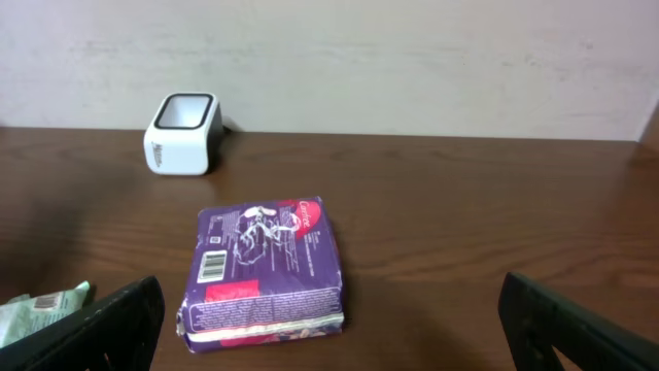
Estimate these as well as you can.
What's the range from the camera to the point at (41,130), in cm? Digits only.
61.0
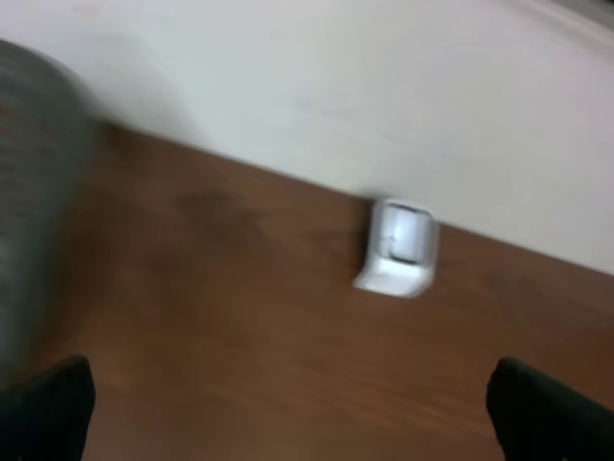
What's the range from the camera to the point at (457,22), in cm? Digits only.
43.8
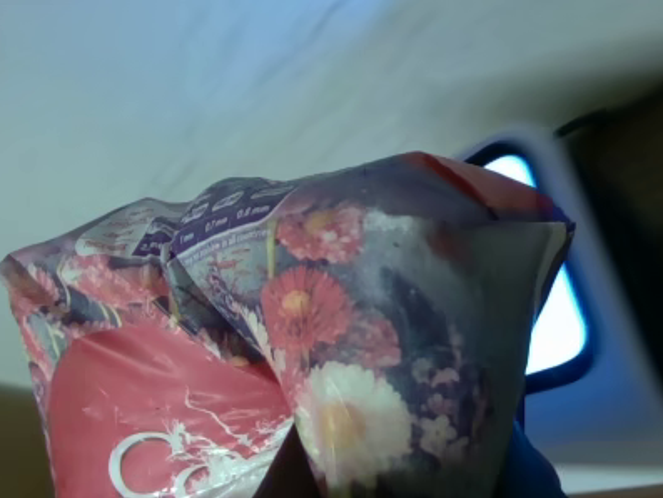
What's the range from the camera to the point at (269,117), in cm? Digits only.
27.5
